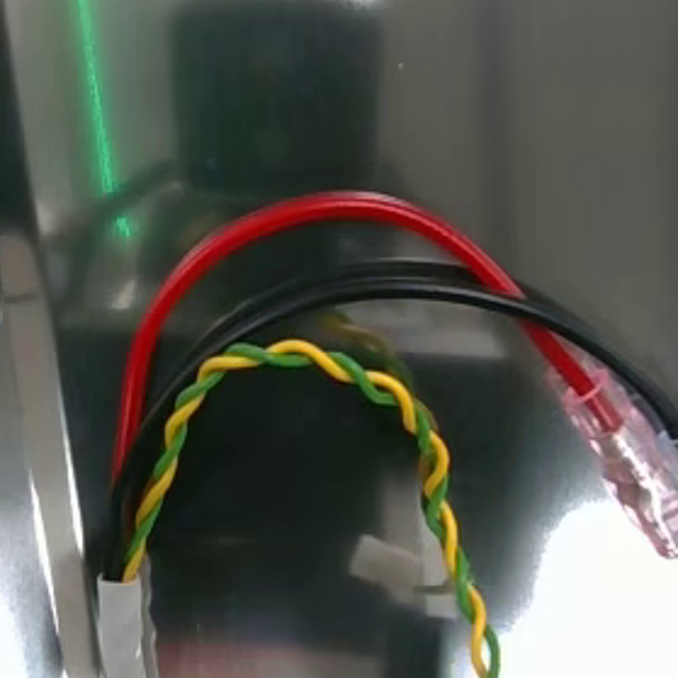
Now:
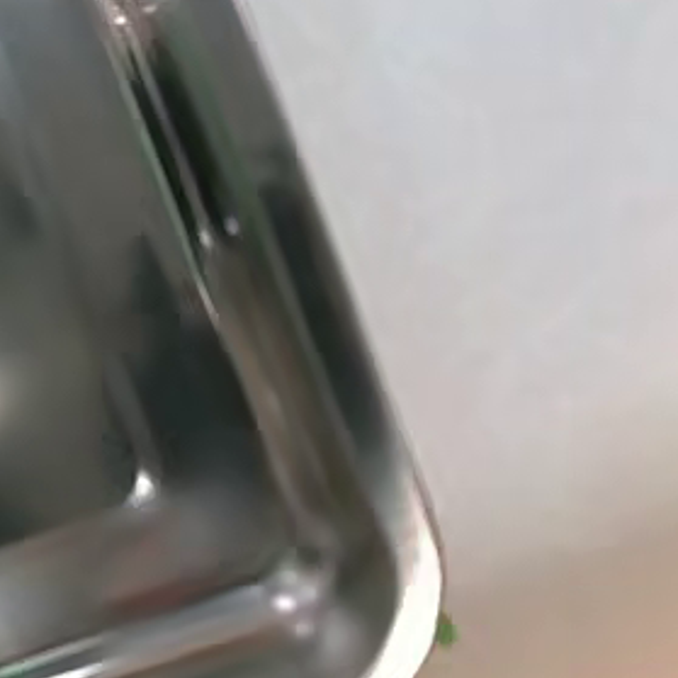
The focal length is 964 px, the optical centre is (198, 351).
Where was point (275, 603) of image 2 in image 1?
out of view
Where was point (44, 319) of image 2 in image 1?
out of view
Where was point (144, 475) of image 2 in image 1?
out of view
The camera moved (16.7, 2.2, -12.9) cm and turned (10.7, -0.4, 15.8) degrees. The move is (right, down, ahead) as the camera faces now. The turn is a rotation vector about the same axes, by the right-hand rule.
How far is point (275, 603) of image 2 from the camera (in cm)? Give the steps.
Match in image 1: out of view, so can't triangulate
Depth by eye ≈ 22.9 cm
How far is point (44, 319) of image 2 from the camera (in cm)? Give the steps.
Match in image 1: out of view, so can't triangulate
Depth by eye ≈ 22.7 cm
